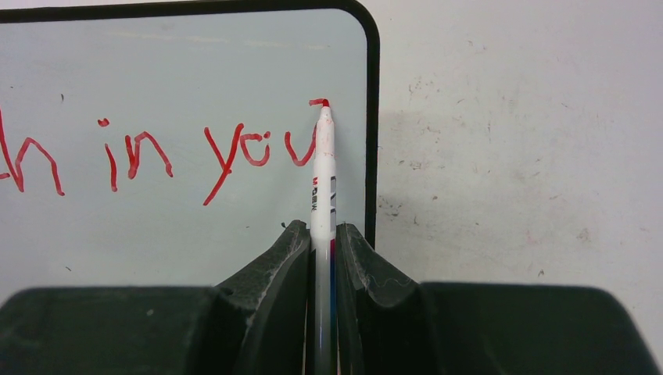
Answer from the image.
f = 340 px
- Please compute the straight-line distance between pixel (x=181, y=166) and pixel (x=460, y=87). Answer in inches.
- 11.6 in or so.
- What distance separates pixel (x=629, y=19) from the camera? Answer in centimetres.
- Pixel (x=629, y=19) sits about 38.8 cm away.
